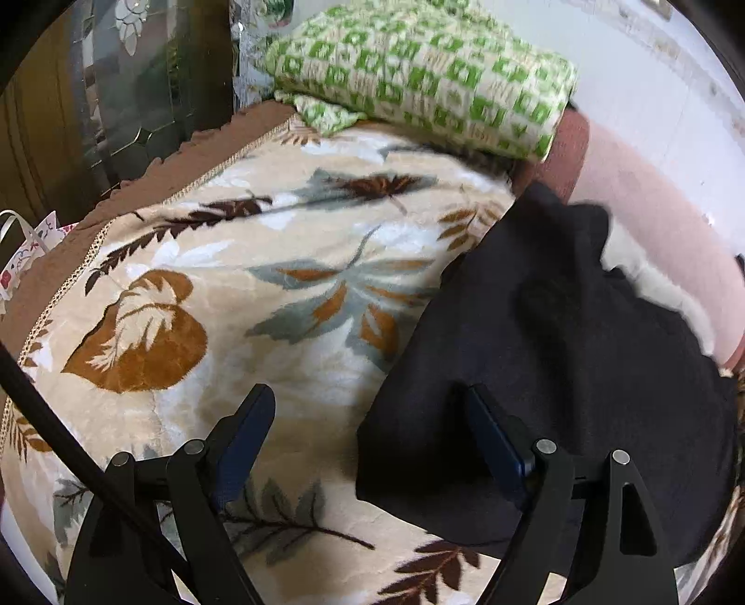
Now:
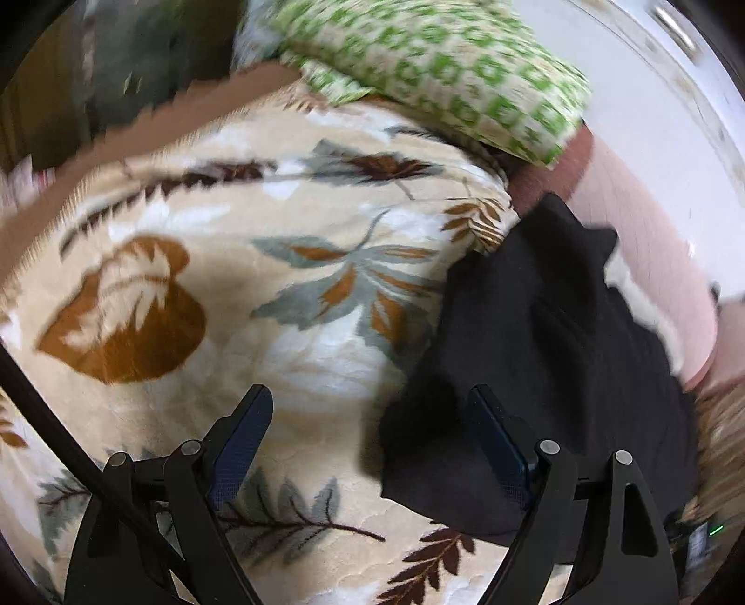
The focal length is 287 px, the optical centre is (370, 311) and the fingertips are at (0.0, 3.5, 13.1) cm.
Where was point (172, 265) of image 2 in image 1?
[177, 294]
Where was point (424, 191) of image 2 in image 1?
[419, 204]
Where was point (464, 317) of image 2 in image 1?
[441, 317]
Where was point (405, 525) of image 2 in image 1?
[397, 534]
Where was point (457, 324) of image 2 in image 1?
[434, 324]
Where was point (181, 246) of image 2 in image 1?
[185, 278]
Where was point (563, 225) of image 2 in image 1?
[547, 213]
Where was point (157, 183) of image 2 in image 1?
[167, 225]
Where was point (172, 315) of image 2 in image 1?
[177, 335]
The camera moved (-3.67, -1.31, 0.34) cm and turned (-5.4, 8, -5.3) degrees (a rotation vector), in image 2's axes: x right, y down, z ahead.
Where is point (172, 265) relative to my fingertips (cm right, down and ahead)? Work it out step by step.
Match in image 1: (177, 294)
Lens distortion: too large to triangulate
Depth by eye: about 15.1 cm
Right of the camera: about -12.8 cm
Down from the camera: about -2.9 cm
Offset = (right, down, depth) - fingertips = (-12.8, -2.9, 15.1) - (0.0, 3.5, 13.1) = (-12.8, -6.4, 2.0) cm
Would the fingertips close on that exact spot? no
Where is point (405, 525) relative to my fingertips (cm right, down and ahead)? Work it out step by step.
Match in image 1: (397, 534)
Lens distortion: too large to triangulate
Depth by eye: about 13.9 cm
Right of the camera: about 2.1 cm
Down from the camera: about 13.1 cm
Offset = (right, down, depth) - fingertips = (2.1, 13.1, 13.9) - (0.0, 3.5, 13.1) = (2.1, 9.6, 0.8) cm
Would the fingertips close on that exact spot? no
